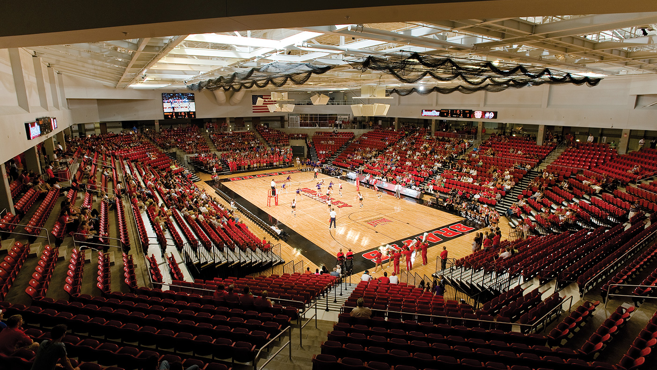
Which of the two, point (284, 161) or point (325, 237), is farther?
point (284, 161)

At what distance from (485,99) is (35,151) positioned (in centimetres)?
2920

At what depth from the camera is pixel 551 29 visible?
7.37 metres

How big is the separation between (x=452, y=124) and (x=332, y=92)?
14675 mm

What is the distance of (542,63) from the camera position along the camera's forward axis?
12406mm

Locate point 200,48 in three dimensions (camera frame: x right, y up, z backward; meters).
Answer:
(-4.20, 4.47, -11.18)

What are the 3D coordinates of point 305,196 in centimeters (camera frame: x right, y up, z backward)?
(-160, -79, -2352)

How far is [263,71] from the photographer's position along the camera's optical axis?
11438 mm

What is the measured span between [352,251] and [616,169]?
15942 mm

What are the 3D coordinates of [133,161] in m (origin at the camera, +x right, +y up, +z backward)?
(-14.53, 1.76, -25.42)

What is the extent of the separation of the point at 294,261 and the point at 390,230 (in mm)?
5630

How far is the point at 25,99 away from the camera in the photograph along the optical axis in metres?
12.3

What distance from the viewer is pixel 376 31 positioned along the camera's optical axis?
7.48m

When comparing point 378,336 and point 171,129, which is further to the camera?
point 171,129

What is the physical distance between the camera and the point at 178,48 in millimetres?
10562

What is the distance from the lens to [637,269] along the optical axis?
905 centimetres

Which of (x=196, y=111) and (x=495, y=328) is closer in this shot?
(x=495, y=328)

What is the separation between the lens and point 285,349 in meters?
6.09

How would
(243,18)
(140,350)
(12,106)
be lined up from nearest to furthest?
(243,18) → (140,350) → (12,106)

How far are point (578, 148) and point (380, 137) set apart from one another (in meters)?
17.5

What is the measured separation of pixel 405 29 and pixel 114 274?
938cm

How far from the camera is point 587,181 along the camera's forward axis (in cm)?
1861

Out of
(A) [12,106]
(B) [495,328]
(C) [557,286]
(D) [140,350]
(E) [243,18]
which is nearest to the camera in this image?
(E) [243,18]
